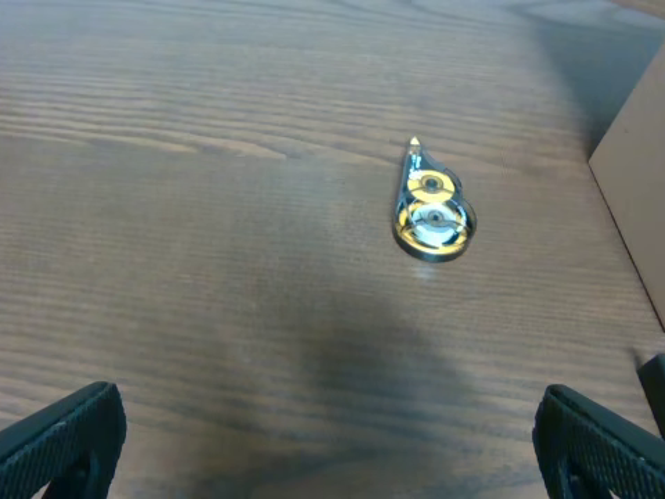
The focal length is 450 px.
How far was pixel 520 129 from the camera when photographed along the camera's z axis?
0.332 meters

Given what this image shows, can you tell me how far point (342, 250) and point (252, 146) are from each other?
0.106 metres

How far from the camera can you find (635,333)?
0.765 ft

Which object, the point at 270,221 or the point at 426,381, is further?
the point at 270,221

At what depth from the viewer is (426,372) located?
0.710 ft

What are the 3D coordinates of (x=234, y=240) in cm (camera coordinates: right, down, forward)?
(-5.7, -0.5, 26.0)

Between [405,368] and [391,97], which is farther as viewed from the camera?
[391,97]

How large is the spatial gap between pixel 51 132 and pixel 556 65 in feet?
1.324

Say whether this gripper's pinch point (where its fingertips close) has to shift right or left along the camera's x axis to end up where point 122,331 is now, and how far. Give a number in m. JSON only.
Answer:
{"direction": "left", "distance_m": 0.103}

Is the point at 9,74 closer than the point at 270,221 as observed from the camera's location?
No

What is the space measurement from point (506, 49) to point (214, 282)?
334 millimetres

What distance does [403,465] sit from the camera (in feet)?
0.625

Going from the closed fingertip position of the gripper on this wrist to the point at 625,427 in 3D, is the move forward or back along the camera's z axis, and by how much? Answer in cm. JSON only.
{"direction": "back", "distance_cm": 2.2}

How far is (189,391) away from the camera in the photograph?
205mm

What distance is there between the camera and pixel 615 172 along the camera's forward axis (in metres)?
0.279

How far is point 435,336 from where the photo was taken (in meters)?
0.228

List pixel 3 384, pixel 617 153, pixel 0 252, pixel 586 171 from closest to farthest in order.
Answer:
1. pixel 3 384
2. pixel 0 252
3. pixel 617 153
4. pixel 586 171

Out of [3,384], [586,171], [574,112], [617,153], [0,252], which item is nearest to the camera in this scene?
[3,384]

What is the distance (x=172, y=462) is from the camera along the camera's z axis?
0.614 feet

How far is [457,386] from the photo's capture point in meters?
0.213

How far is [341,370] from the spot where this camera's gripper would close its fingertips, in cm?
12.2

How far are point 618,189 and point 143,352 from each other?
28.7 cm

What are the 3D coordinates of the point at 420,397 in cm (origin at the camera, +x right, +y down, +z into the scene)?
(4.1, 6.8, 20.9)

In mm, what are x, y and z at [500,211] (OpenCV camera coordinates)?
(105, -24, 282)

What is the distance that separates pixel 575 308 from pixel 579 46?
0.952ft

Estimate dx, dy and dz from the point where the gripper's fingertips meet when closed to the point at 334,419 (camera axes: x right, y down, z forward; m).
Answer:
(0.003, 0.042, 0.106)

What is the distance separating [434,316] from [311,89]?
21.1cm
